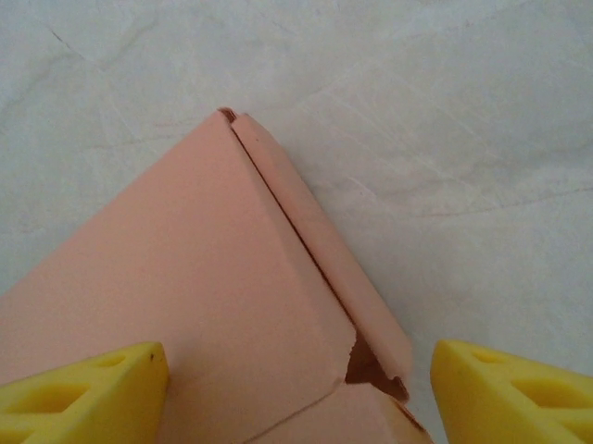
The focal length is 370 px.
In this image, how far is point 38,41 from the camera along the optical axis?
21.7 centimetres

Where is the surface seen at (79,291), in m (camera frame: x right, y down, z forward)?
(-0.077, 0.025, 0.131)

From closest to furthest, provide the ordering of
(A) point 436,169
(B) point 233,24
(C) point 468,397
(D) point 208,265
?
(C) point 468,397, (D) point 208,265, (A) point 436,169, (B) point 233,24

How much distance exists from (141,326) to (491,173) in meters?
0.136

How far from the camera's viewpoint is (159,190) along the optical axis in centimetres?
12.8

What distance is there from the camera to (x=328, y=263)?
0.112 meters

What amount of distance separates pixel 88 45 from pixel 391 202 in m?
0.190

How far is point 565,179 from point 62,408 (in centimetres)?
16.7

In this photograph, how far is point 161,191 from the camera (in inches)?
5.01

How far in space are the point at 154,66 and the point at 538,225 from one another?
193 millimetres

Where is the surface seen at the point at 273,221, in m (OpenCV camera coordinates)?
(-0.005, -0.001, 0.105)

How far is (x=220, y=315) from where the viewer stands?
101 mm

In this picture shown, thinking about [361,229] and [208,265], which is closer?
[208,265]

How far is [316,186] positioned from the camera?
160mm

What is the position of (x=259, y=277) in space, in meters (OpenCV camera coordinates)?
(-0.009, 0.015, 0.100)

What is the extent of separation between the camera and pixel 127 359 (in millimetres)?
80

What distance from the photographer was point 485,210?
139 mm

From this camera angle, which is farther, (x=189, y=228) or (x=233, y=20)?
(x=233, y=20)

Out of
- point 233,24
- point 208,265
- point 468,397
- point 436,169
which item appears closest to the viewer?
point 468,397

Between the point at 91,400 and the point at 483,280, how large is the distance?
0.132m

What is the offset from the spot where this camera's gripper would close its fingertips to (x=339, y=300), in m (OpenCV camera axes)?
(0.013, -0.012, 0.016)

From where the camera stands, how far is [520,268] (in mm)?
134

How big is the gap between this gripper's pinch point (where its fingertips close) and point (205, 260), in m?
0.040

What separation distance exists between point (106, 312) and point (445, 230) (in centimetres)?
12.7

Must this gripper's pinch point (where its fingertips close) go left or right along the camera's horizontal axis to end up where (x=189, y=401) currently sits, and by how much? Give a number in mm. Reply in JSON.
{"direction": "left", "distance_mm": 29}

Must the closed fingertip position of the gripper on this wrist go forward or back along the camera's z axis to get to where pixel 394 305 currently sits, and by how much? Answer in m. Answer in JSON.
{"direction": "forward", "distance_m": 0.054}

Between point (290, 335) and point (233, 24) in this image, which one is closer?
point (290, 335)
